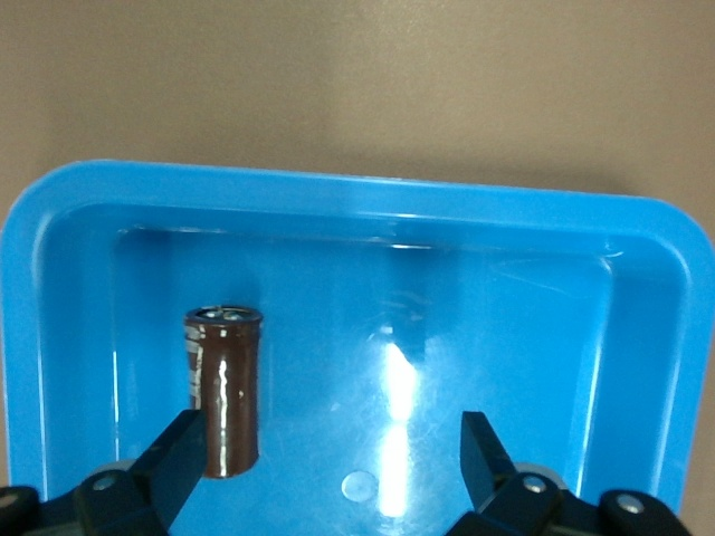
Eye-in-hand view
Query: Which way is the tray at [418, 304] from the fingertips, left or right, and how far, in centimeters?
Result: right 3.5 centimeters
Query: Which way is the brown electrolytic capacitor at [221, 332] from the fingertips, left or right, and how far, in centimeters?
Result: left 4.0 centimeters
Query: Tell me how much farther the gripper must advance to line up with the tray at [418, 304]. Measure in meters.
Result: ~0.027 meters
